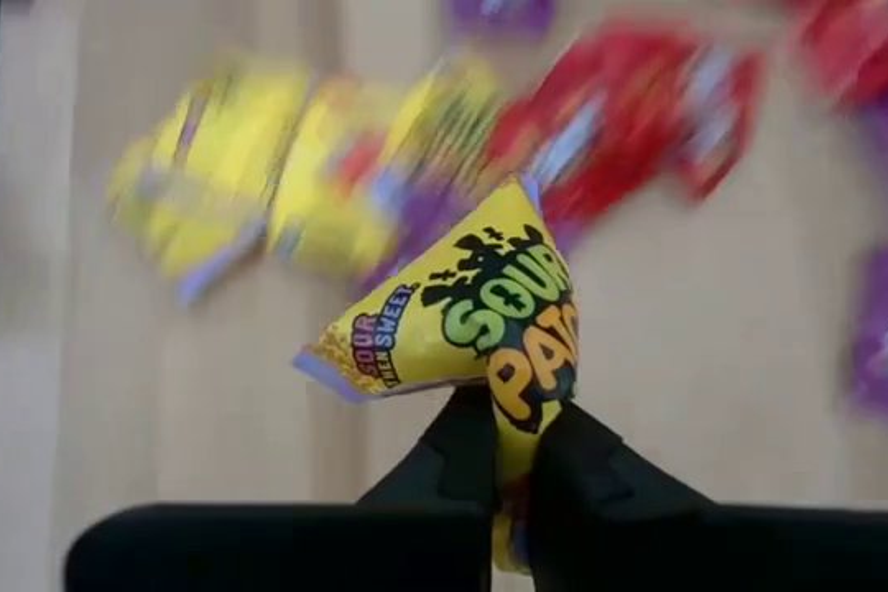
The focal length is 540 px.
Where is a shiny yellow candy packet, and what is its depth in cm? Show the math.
Position in the image: (196, 173)
Opposite edges: (144, 244), (306, 86)
Apparent size = √((306 - 144)² + (244 - 86)²) = 226 px
Physical size ≈ 9.9 cm
Depth = focal length × physical size / apparent size = 540 × 9.9 / 226 = 23.7 cm
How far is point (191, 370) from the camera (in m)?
0.231
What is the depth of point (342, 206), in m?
0.222
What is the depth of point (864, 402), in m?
0.209
